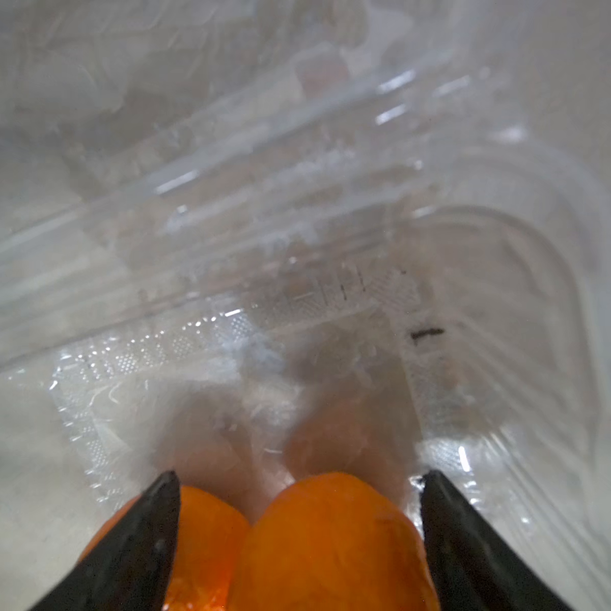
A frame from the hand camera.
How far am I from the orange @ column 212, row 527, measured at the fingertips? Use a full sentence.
The distance from the fingertips to the orange @ column 212, row 527 is 3.3 centimeters.

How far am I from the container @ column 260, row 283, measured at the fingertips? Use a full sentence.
The distance from the fingertips to the container is 6.0 centimeters.

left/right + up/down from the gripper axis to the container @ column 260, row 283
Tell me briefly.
You'd move 1.4 centimeters left and 4.4 centimeters up.

